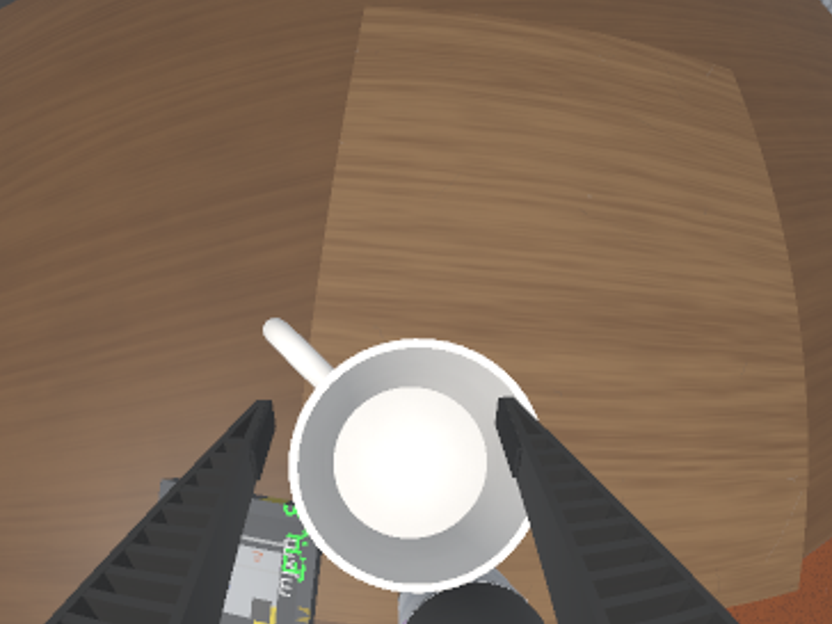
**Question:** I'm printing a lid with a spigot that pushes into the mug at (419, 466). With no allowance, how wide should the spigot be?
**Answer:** around 78 millimeters

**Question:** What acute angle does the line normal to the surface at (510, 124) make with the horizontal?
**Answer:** around 90°

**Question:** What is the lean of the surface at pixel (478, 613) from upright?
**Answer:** around 30°

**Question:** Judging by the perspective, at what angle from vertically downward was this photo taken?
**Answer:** around 17°

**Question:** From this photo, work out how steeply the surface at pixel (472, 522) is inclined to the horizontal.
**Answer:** around 87°

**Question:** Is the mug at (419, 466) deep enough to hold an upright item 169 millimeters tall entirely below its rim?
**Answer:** no

